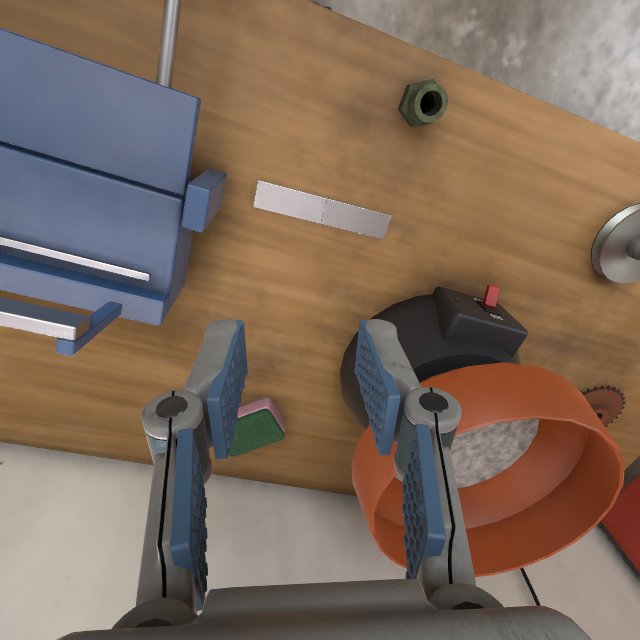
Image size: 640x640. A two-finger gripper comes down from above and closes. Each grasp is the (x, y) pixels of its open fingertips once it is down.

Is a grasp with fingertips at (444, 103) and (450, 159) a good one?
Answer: No

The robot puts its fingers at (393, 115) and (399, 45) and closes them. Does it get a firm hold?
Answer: No

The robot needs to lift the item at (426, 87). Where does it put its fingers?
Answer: [[415, 137], [421, 67]]

